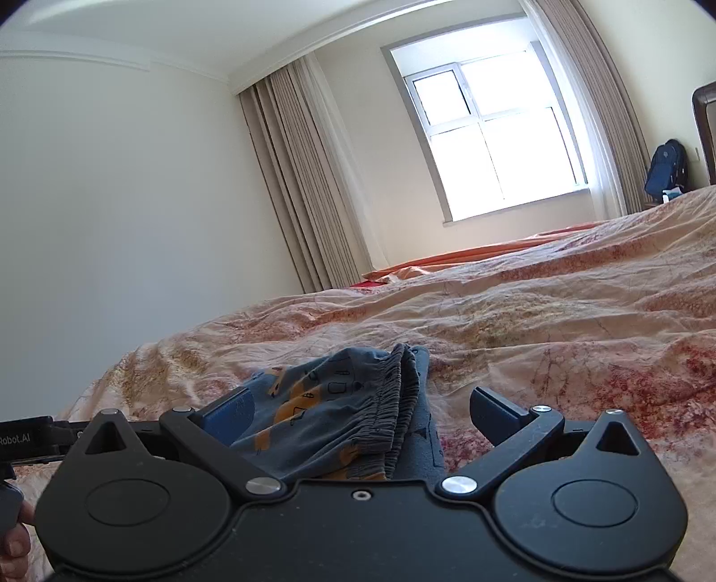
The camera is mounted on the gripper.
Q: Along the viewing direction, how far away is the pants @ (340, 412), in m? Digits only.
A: 0.22
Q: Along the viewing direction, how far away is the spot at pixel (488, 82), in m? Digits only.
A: 2.58
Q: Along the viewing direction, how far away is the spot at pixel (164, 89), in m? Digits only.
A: 1.66
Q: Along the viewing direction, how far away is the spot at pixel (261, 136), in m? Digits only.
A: 2.59
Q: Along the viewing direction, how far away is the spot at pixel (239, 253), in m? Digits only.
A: 2.25
